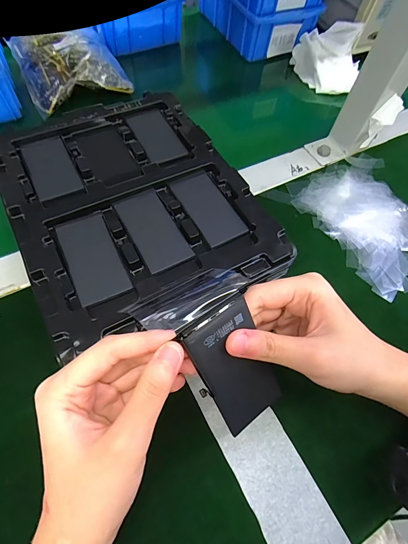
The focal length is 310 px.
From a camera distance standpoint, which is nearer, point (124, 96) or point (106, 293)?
point (106, 293)

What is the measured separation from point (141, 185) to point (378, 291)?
0.264 m

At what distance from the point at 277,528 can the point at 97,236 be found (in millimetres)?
269

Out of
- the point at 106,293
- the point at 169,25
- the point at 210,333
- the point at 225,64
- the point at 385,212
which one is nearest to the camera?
the point at 210,333

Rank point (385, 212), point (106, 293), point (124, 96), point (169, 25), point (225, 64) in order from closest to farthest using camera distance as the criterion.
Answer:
1. point (106, 293)
2. point (385, 212)
3. point (124, 96)
4. point (169, 25)
5. point (225, 64)

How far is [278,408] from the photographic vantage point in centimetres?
25.5

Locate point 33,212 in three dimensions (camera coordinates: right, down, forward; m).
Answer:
(-0.158, -0.055, 0.286)

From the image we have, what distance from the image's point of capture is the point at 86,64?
0.404m

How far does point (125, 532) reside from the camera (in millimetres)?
209

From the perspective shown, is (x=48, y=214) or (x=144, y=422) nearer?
(x=144, y=422)

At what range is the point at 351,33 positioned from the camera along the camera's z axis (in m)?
0.472

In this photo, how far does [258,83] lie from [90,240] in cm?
45.4

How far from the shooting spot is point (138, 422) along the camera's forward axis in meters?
0.151

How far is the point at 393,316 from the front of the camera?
30.2 cm

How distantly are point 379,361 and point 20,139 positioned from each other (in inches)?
15.86

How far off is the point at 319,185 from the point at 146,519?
1.212ft

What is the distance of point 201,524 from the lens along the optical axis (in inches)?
8.48

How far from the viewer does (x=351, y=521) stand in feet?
0.725

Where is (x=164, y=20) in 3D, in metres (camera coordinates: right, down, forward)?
(-0.062, -0.399, 0.488)

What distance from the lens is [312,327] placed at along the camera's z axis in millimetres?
193

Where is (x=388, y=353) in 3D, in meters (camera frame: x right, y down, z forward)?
(0.120, 0.053, 0.200)

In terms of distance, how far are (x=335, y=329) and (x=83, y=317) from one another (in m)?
0.183

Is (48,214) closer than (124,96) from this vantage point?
Yes
